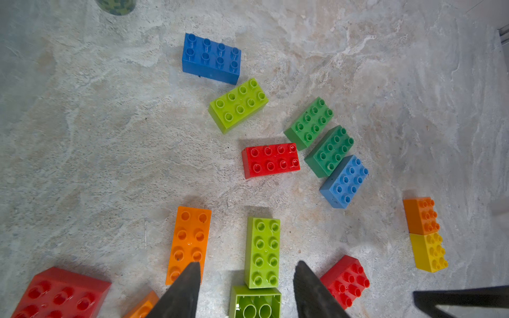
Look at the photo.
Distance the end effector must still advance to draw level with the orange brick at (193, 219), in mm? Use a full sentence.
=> The fingertips would draw level with the orange brick at (193, 219) after a forward move of 63 mm.
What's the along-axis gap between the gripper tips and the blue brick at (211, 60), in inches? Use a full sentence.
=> To be level with the blue brick at (211, 60), the gripper must still advance 6.3 in.
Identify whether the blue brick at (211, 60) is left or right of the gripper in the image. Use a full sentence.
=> Relative to the gripper, the blue brick at (211, 60) is on the left.
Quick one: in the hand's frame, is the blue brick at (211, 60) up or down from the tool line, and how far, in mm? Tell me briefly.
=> The gripper should go 97 mm up.
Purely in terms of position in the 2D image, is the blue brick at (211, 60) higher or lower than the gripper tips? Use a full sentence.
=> In the 2D image, the blue brick at (211, 60) appears higher than the gripper tips.
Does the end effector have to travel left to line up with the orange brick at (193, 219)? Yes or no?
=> Yes.
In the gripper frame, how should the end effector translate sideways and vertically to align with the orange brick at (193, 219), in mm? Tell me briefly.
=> Move 49 mm left and 26 mm down.
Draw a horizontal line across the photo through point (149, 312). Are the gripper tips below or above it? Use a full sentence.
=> In the photo, the gripper tips are above point (149, 312).
